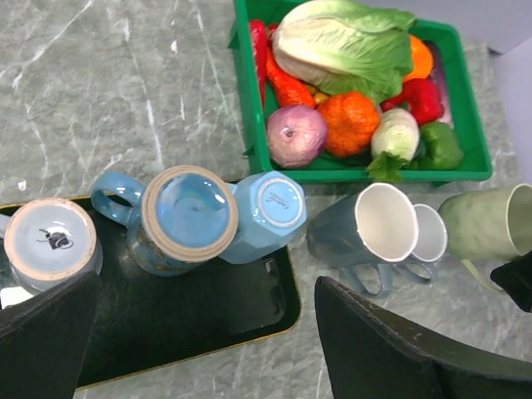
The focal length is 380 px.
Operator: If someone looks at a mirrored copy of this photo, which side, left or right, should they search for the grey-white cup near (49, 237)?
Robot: right
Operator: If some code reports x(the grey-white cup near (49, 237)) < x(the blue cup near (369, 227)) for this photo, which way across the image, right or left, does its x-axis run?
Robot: right
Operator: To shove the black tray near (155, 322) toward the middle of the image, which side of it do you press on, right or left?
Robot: left
